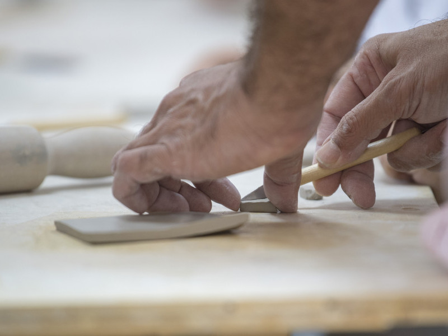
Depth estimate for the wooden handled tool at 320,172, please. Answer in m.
Along the camera's viewing axis, the wooden handled tool at 320,172 is 0.356 meters out.
